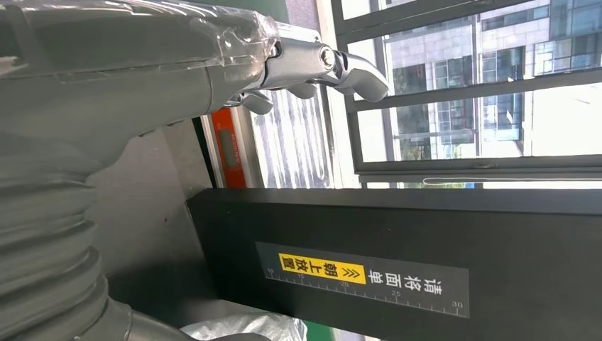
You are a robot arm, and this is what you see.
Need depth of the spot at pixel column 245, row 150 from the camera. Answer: around 41 cm
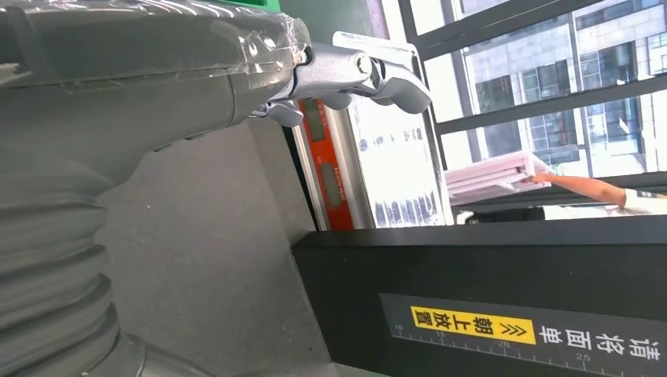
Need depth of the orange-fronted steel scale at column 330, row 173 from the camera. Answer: around 40 cm
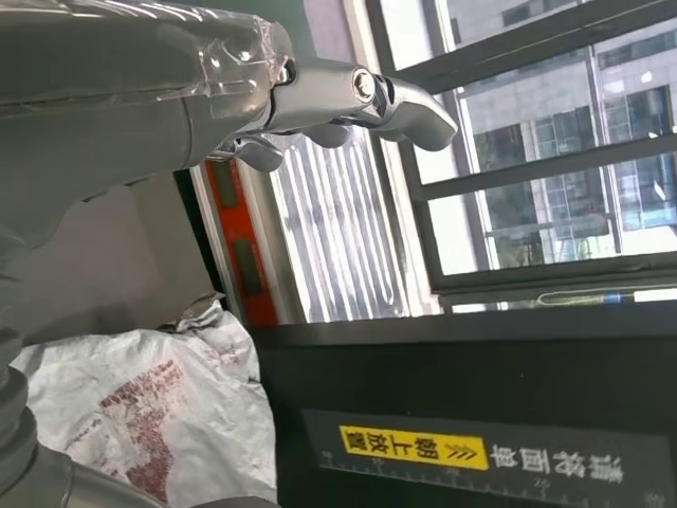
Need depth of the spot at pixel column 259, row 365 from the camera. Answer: around 32 cm
